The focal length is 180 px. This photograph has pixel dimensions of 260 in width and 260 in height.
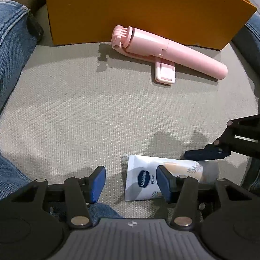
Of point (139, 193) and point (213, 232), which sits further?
point (139, 193)

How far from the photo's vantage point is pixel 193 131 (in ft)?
0.664

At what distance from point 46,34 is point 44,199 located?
22.4cm

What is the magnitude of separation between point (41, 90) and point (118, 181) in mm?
129

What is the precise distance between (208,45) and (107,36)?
163 millimetres

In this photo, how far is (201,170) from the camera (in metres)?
0.187

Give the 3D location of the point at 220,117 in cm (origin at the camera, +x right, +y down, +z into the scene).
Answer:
(12.3, -1.6, 21.8)

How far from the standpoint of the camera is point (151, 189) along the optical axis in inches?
6.39

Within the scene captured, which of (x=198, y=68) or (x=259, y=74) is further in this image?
(x=259, y=74)

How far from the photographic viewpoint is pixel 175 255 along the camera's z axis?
4.3cm

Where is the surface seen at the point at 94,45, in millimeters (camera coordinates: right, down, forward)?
(-46, -111, 208)

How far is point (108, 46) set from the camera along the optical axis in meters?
0.211

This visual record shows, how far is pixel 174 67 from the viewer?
0.692 ft

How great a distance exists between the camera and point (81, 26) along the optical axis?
177 mm

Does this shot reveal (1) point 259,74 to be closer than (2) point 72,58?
No

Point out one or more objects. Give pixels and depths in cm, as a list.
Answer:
- orange box (143, 11): 17.1 cm
- grey woven cushion (89, 116): 17.9 cm

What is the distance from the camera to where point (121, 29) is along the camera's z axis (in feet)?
0.567

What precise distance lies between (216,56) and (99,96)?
8.22 inches
